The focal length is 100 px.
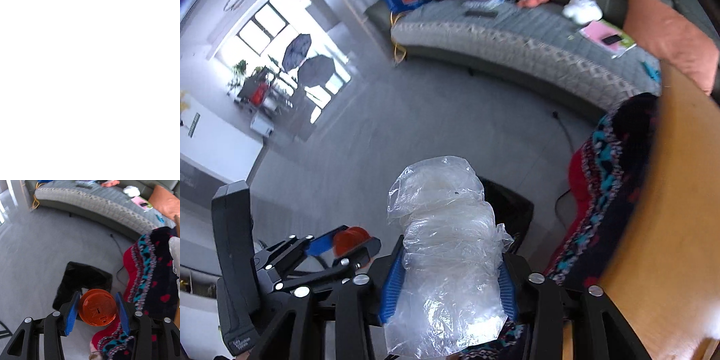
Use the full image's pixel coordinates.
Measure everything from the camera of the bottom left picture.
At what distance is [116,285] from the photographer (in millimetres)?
852

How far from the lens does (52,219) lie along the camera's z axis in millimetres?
1094

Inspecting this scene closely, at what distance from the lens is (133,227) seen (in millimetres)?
726

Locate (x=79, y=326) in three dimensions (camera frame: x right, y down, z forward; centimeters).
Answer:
(-9.3, 45.1, 70.1)

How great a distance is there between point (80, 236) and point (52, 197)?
57.4 centimetres

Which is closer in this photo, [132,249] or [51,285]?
[132,249]

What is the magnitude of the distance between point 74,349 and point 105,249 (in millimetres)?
993

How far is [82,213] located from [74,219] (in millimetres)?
235

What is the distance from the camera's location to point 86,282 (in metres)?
0.76

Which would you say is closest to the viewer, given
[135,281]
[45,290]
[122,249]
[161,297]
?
[161,297]

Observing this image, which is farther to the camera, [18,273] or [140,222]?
[18,273]

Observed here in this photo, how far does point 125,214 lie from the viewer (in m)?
0.67

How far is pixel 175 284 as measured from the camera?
24.0 cm

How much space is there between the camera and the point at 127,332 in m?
0.06

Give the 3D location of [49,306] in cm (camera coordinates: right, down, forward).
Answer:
(-34.5, 29.9, 74.7)

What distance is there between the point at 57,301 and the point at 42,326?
22.20 inches

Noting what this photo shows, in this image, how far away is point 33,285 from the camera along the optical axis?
796 mm
